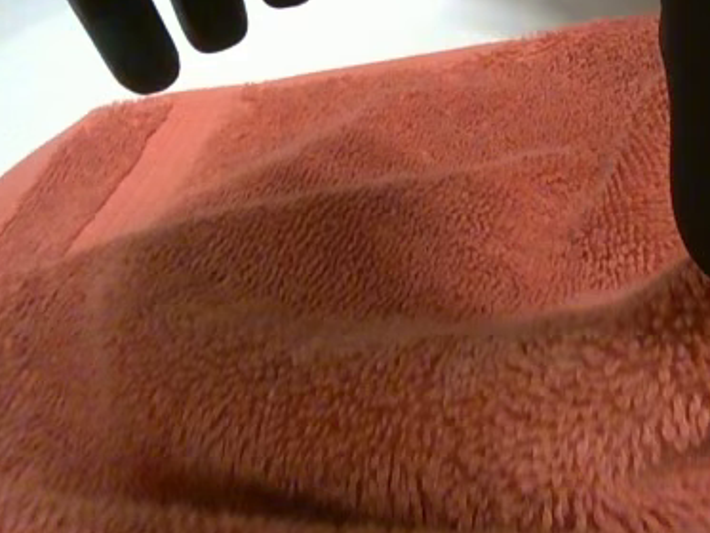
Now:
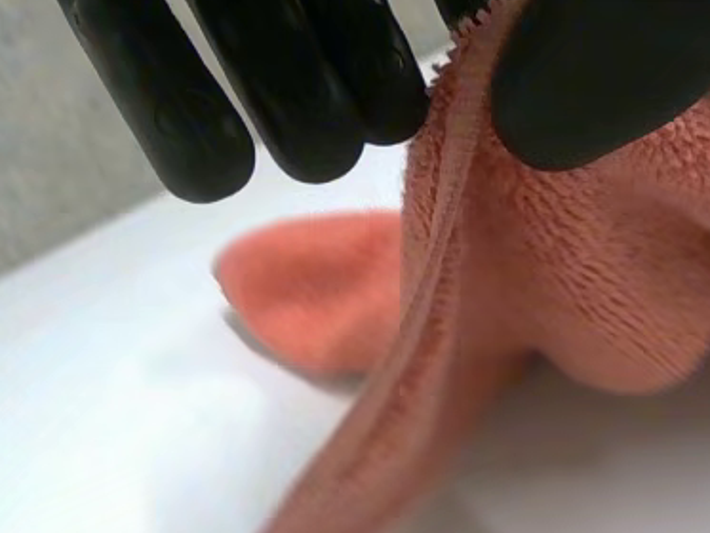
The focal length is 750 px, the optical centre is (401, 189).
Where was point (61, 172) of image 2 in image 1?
out of view
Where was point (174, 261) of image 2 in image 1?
out of view
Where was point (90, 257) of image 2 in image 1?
out of view
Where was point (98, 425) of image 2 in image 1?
out of view
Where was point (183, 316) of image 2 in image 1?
out of view
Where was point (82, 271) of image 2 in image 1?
out of view
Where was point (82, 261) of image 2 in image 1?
out of view
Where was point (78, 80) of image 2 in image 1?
out of view
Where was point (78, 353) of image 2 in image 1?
out of view
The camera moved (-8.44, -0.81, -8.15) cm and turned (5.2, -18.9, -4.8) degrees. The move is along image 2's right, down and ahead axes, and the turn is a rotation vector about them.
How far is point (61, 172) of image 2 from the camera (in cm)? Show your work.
Same point in image 1: out of view, so can't triangulate
Estimated depth ≈ 65.4 cm
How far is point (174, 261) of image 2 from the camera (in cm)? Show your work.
Same point in image 1: out of view, so can't triangulate
Estimated depth ≈ 54.2 cm
